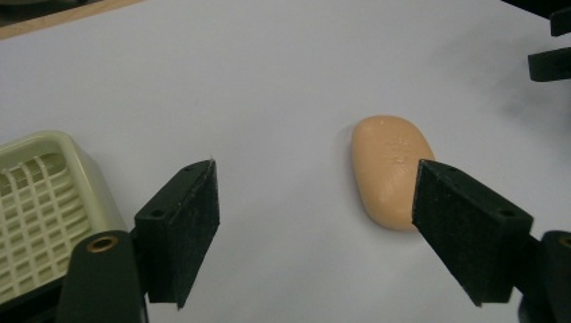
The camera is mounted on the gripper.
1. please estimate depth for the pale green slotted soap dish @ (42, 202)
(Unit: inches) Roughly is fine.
7 inches or so.
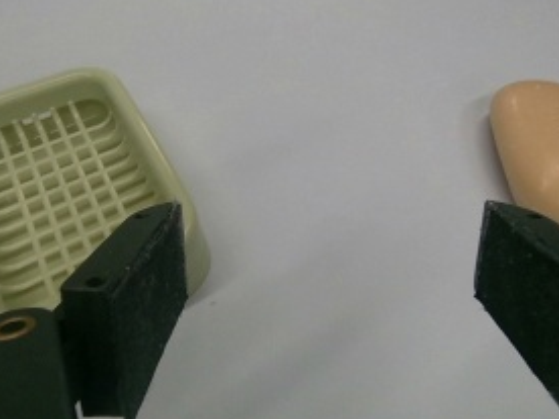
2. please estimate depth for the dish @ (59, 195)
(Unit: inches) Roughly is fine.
8 inches or so.
